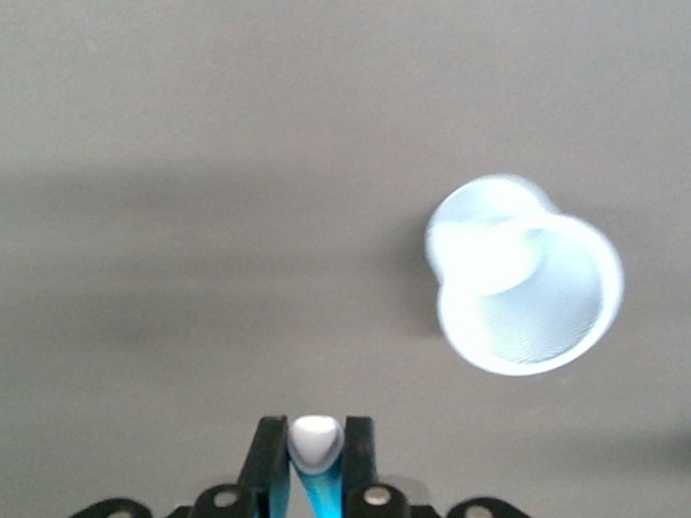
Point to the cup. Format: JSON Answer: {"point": [526, 295]}
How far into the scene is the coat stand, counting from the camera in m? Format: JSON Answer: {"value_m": null}
